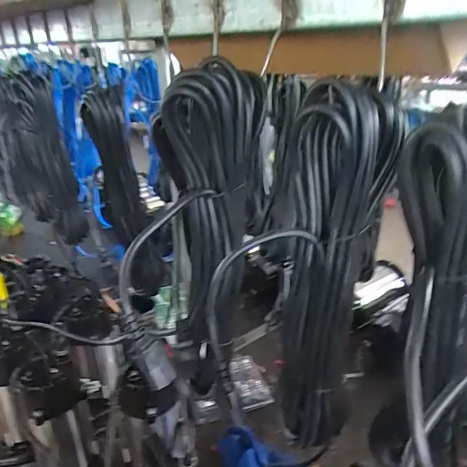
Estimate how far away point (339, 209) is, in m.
0.359
